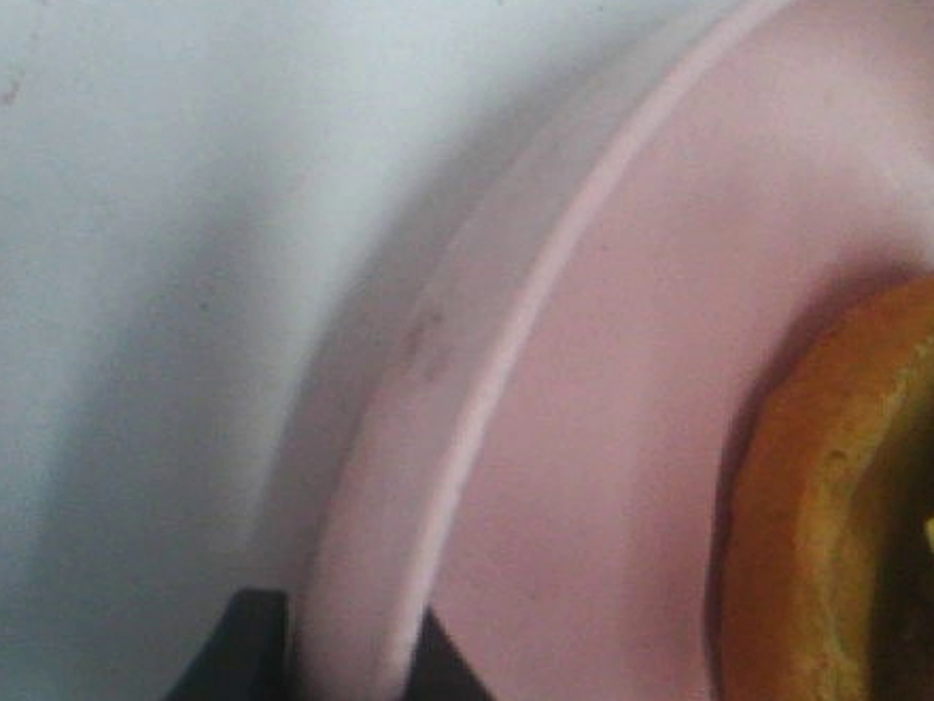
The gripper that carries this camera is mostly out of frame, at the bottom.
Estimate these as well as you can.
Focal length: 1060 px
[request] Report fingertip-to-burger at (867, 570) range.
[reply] 2.9 inches.
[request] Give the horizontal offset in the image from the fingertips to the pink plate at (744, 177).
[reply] Right by 2.3 inches.
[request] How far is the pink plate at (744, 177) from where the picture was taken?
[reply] 5.9 inches.
